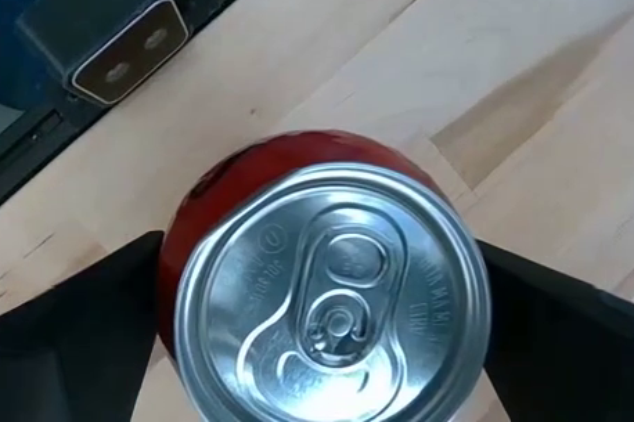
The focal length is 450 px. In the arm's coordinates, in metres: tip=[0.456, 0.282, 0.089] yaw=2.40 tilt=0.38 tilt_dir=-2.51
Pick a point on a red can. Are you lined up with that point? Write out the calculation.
Red can: pixel (330, 298)
Spot straight below the gripper: (319, 247)
Gap right in the image ~ -0.004 m
Gap up in the image ~ -0.003 m
Image right, in the arm's axes = (cos(yaw), sin(yaw)) = (cos(2.40), sin(2.40)) = (-0.737, 0.675)
Image up, in the arm's axes = (-sin(yaw), cos(yaw)) = (-0.675, -0.737)
Move = gap right * image right + gap up * image up = -0.004 * (-0.737, 0.675) + (-0.003) * (-0.675, -0.737) = (0.005, 0.000) m
Target = tip + move = (0.456, 0.282) + (0.005, 0.000) = (0.461, 0.282) m
Distance to move = sqrt(0.005**2 + 0.000**2) = 0.005 m
Lined up (within 0.02 m)? 0.005 < 0.02, so yes
